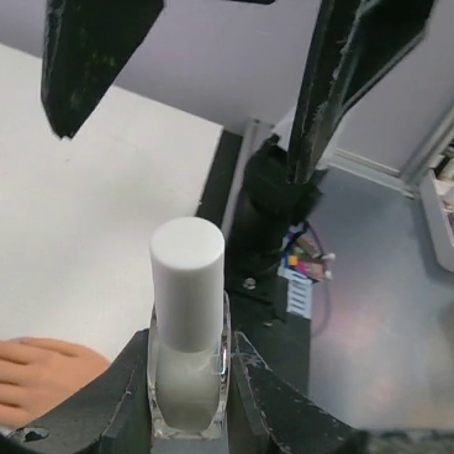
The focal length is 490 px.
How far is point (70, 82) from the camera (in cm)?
12.3
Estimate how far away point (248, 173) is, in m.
0.522
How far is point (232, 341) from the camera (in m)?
0.137
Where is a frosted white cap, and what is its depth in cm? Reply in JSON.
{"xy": [186, 247], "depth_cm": 10.1}
